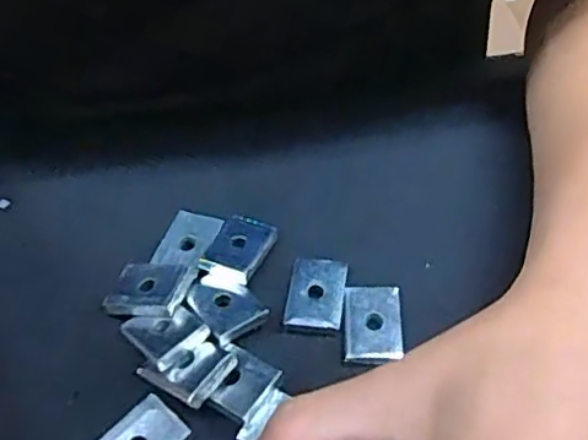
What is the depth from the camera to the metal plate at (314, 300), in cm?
25.9
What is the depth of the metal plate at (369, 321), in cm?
25.2
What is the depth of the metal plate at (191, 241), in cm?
27.3
